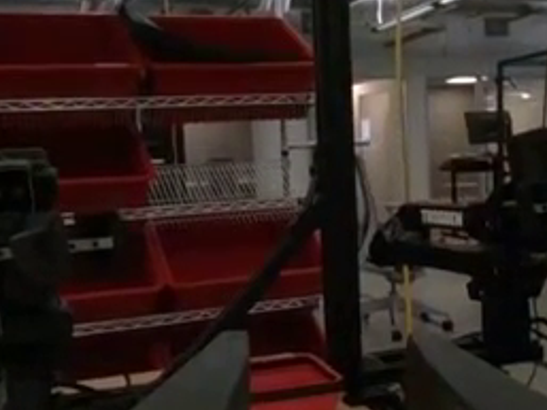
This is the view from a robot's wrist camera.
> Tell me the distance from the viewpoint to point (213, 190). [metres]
About 2.31 m.
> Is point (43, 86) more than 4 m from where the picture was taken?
No.
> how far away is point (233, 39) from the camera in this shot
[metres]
About 2.17 m.
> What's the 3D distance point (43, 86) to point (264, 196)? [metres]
About 0.82 m.
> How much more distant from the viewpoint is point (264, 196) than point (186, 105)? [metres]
About 0.31 m.
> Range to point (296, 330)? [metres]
About 2.29 m.
